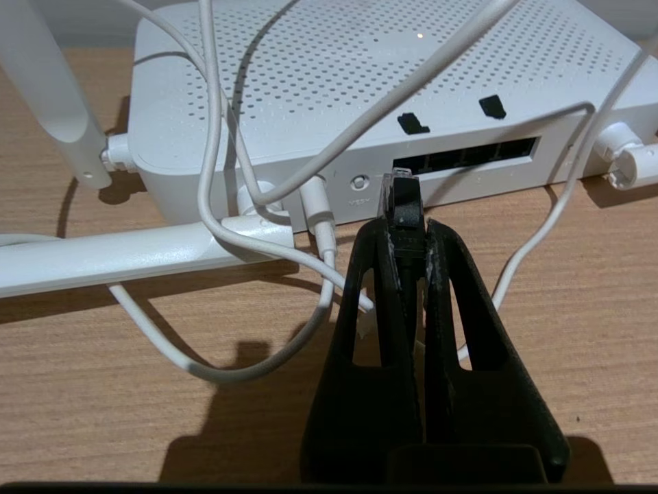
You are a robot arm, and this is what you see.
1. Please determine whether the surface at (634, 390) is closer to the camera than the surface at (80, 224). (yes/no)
yes
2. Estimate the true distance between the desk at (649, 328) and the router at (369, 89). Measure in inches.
5.2 inches
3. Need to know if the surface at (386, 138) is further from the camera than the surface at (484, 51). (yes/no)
no
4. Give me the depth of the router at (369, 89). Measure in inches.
6.7 inches
